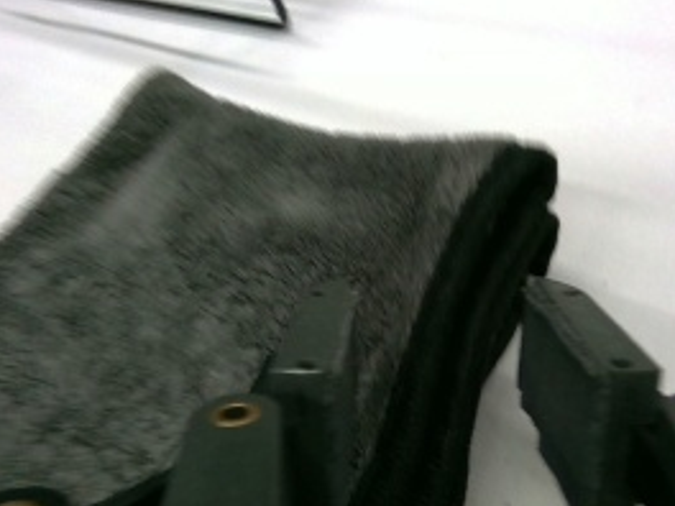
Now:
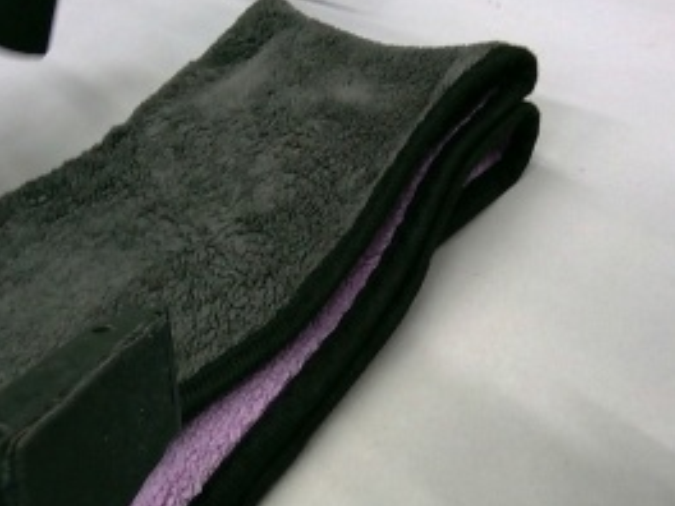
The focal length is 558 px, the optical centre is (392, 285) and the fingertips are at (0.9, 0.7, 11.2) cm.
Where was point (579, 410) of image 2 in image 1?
out of view
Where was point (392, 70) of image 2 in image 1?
[347, 169]
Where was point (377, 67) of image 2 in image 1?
[324, 165]
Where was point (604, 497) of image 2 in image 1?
out of view
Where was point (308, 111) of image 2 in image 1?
[248, 241]
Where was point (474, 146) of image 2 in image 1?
[498, 295]
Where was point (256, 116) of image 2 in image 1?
[176, 256]
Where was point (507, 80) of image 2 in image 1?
[525, 192]
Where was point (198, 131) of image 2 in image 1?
[92, 289]
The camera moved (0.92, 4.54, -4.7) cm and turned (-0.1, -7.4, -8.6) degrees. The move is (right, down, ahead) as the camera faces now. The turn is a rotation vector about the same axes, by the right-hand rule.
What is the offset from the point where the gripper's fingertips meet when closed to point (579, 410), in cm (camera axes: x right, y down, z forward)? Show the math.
Same point in image 1: out of view, so can't triangulate
Depth ≈ 13.2 cm
Right of the camera = (x − centre x) × depth / focal length = (579 − 392) × 13.2 / 558 = 4.4 cm
Down from the camera = (y − centre y) × depth / focal length = (410 − 285) × 13.2 / 558 = 3.0 cm
From the fingertips = (right, down, depth) − fingertips = (4.4, 3.0, 13.2) − (0.9, 0.7, 11.2) = (3.5, 2.3, 2.0) cm
Between the fingers? no
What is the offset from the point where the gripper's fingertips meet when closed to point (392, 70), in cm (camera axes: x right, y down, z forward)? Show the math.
Same point in image 1: (347, 169)
Lens distortion: small
Without the rotation = (347, 169) rotated by (0.1, 7.4, 8.6) degrees = (437, 168)
Shift in y = 168 − 70 = 98 px
Pixels from centre = 168 − 285 = -117 px
Depth = (focal length × move down − pixels from centre × move ahead) / shift = (558 × 4.54 − (-117) × (-4.7)) / 98 = (2533.32 − 549.9) / 98 = 1983.42 / 98 = 20.2 cm
Right of the camera = (x − centre x) × depth / focal length = (392 − 392) × 20.2 / 558 = 0.0 cm
Down from the camera = (y − centre y) × depth / focal length = (70 − 285) × 20.2 / 558 = -7.8 cm
From the fingertips = (right, down, depth) − fingertips = (0.0, -7.8, 20.2) − (0.9, 0.7, 11.2) = (-0.9, -8.5, 9.0) cm
Between the fingers? no
